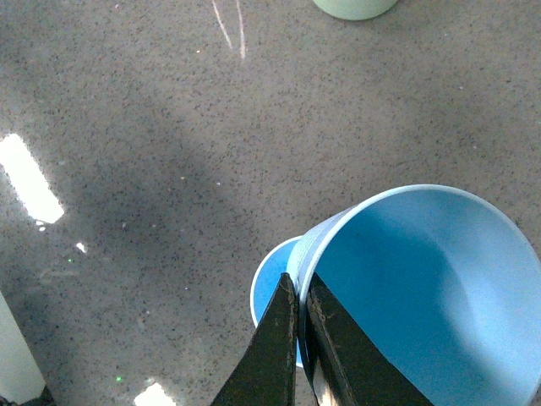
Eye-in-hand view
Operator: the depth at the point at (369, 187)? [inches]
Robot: 11.7 in
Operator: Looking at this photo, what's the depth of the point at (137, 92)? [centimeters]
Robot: 33.2 cm
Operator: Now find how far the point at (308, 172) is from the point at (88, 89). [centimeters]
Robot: 23.7 cm
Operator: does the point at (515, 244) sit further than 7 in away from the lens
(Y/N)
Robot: N
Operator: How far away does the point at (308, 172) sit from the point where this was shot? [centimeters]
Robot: 30.2 cm
